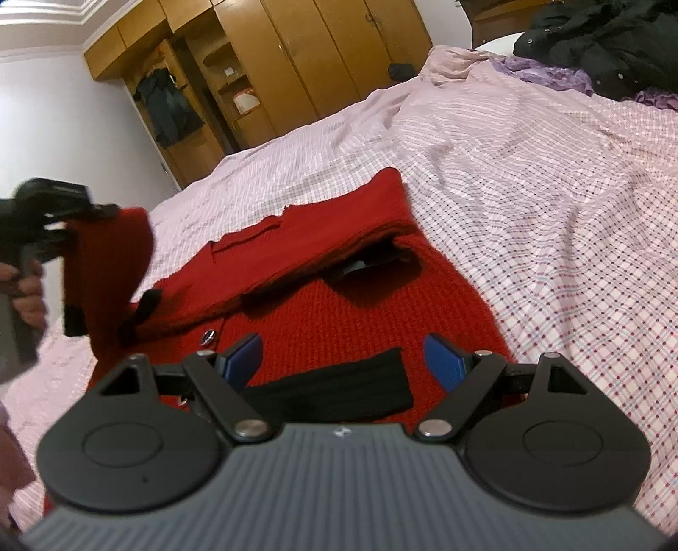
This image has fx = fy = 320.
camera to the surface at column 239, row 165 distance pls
That's 47.0 in.

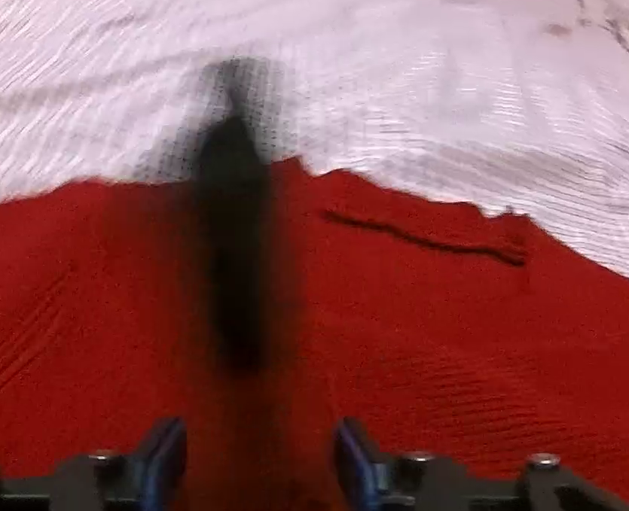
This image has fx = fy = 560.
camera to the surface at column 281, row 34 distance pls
That's 20.3 in.

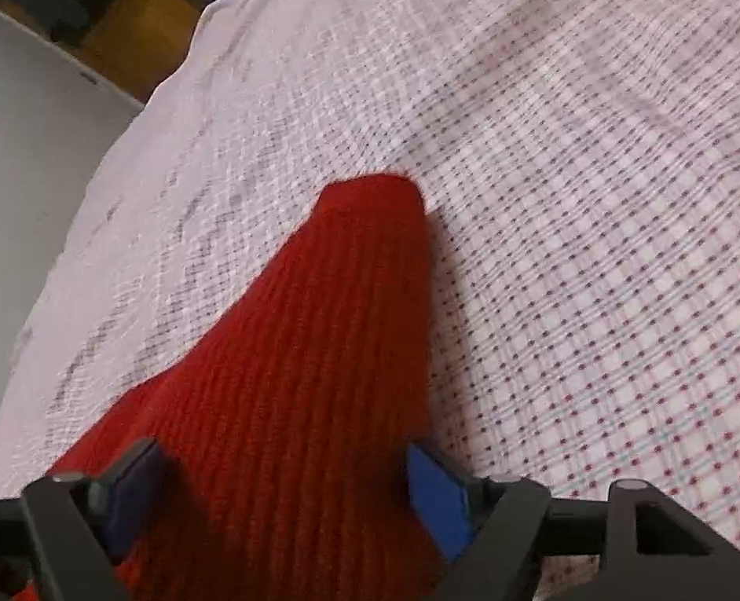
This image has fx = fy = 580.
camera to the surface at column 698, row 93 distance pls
That's 6.7 in.

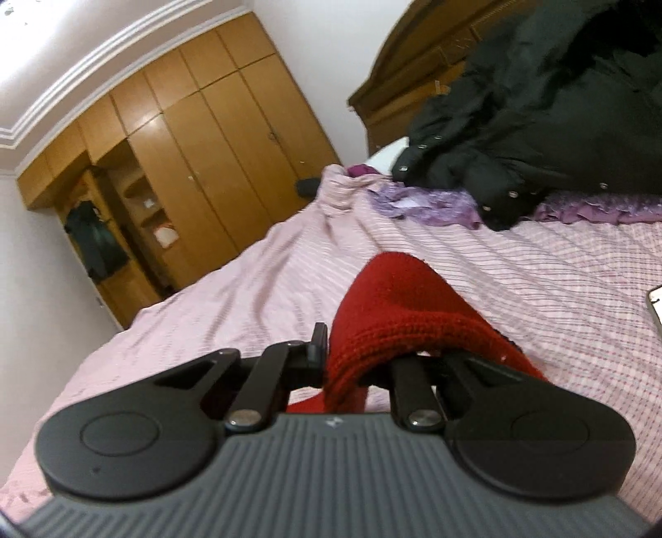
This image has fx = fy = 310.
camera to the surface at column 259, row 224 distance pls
That's 104.1 in.

